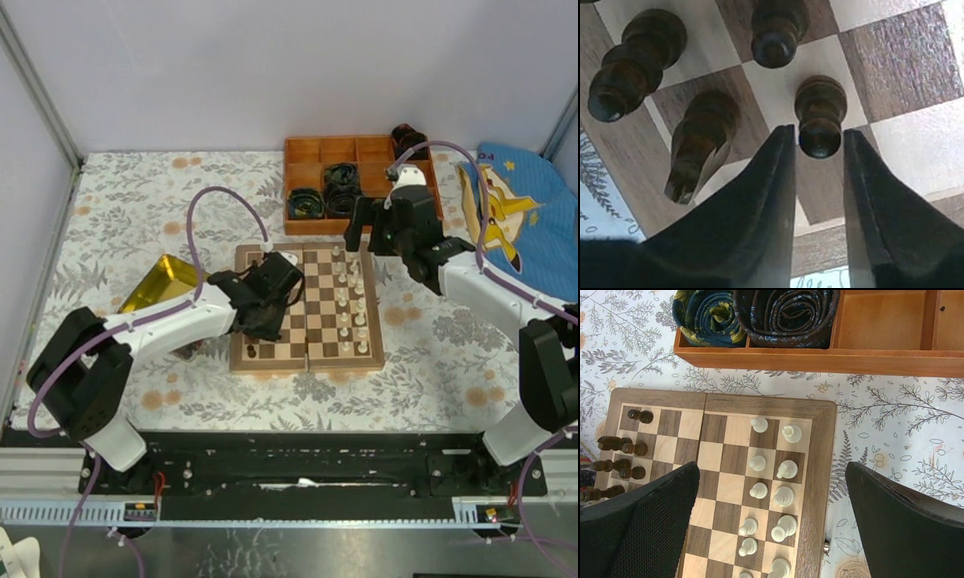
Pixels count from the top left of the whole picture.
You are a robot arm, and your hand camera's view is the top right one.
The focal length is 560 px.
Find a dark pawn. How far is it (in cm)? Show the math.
Position in the image: (820, 116)
Endpoints: (797, 117), (844, 117)
Apparent span = 844 - 797 = 47 px
Physical span ~ 1.3 cm
Depth = focal length * physical span / apparent span = 560 * 1.3 / 47 = 15.5 cm
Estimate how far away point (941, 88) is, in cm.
16.5
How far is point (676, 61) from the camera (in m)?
0.156
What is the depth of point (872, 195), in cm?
9.6
